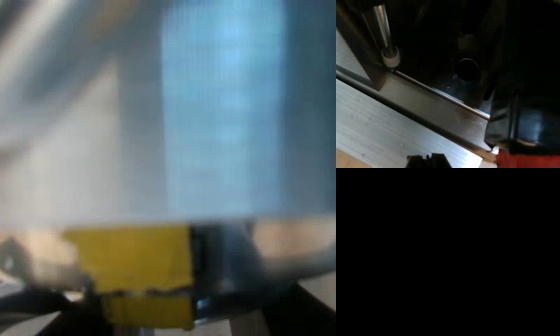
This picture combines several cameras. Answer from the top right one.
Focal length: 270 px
(1) Tell me the width of the dark round knob near <467, 68> in the real world.
Solution: 20 mm
(2) camera to the steel steam wand near <384, 34> distance pls
Solution: 156 mm
